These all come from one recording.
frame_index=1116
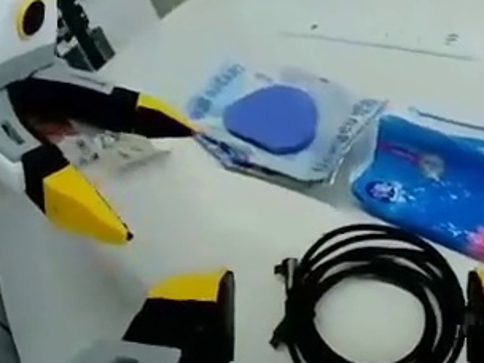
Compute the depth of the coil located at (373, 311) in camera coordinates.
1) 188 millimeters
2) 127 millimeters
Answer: 1)
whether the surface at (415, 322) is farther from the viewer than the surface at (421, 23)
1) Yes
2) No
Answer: 2)
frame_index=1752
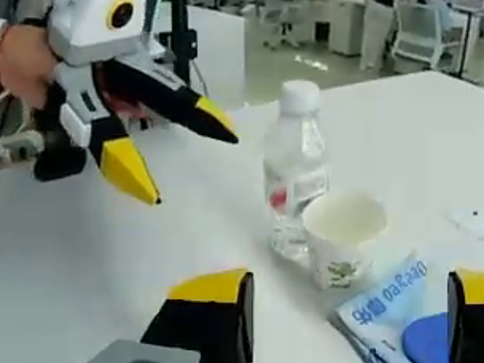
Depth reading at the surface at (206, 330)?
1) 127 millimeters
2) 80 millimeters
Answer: 2)
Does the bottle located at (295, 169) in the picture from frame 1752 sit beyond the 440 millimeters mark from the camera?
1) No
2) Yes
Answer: 1)
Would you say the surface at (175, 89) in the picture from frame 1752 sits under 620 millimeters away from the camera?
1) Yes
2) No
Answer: 1)
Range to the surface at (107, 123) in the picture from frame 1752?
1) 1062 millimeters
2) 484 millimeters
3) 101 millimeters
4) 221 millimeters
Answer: 4)
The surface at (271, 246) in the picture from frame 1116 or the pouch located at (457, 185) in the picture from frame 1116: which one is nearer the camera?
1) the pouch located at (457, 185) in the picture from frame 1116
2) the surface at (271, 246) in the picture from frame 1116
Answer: 1)
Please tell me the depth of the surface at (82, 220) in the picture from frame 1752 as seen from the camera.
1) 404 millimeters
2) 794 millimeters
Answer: 1)
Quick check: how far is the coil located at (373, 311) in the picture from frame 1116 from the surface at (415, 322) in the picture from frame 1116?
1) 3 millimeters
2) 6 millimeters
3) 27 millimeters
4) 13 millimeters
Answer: 3)
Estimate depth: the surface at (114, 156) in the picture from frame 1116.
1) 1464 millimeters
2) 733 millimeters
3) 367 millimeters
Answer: 3)
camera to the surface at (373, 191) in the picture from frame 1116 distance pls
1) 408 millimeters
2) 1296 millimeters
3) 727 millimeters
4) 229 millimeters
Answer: 4)
